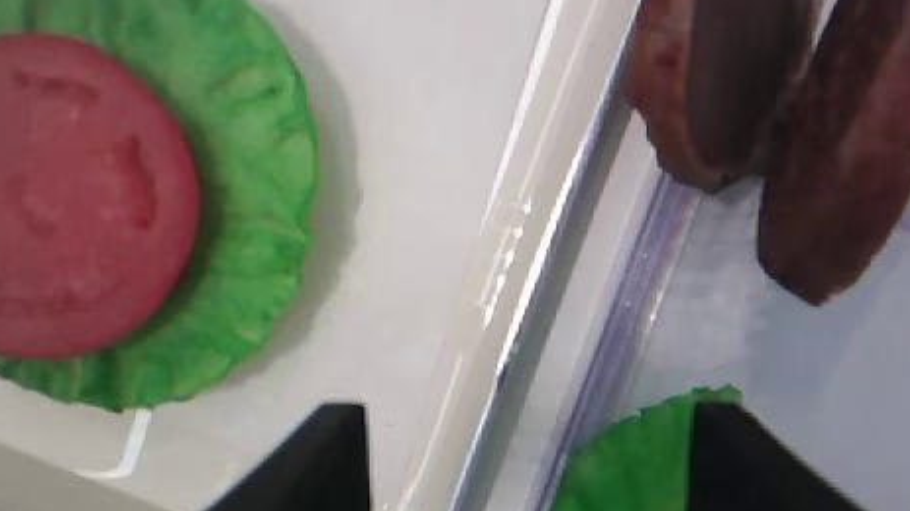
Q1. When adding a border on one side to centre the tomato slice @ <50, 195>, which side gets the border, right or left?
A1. Left.

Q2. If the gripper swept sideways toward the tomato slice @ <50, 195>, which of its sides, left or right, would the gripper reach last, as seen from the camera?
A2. Left.

